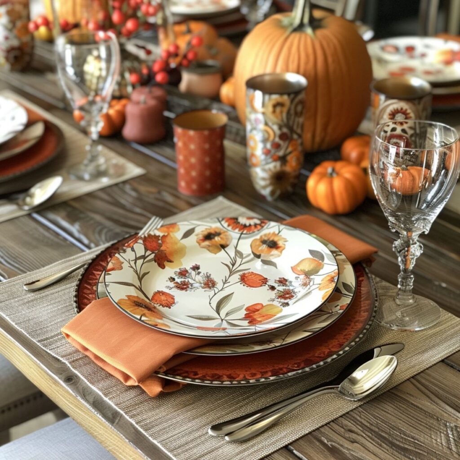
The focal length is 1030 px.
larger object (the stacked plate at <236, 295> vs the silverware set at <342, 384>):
stacked plate
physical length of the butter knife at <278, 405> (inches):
8
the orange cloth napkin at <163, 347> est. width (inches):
5
